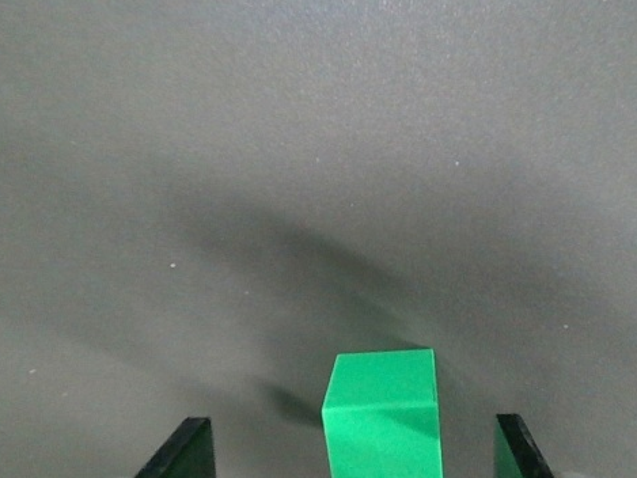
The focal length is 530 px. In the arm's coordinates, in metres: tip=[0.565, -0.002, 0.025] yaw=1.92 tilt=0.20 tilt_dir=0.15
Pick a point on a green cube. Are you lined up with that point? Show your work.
Green cube: pixel (386, 427)
Where the gripper would land: (355, 454)
Gap right in the image ≈ 0.009 m
Gap up in the image ≈ 0.011 m
Image right, in the arm's axes = (cos(yaw), sin(yaw)) = (cos(1.92), sin(1.92)) = (-0.342, 0.940)
Image up, in the arm's axes = (-sin(yaw), cos(yaw)) = (-0.940, -0.342)
Move = gap right · image right + gap up · image up = 0.009 · (-0.342, 0.940) + 0.011 · (-0.940, -0.342) = (-0.013, 0.005) m
New position = tip + move = (0.565, -0.002) + (-0.013, 0.005) = (0.552, 0.003) m
Length of the move = √((-0.013)² + 0.005²) = 0.014 m
Lined up (within 0.02 m)? 0.014 < 0.02, so yes
